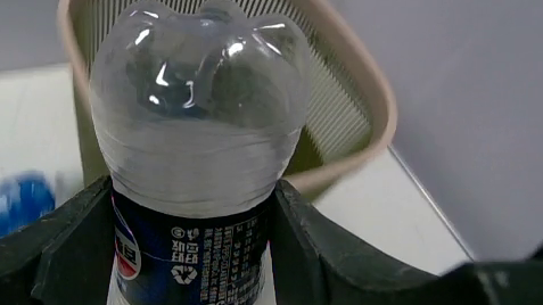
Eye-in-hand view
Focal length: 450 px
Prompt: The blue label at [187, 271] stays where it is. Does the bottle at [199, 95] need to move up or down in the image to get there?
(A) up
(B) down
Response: (B) down

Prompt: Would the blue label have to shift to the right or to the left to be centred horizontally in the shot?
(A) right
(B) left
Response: (A) right

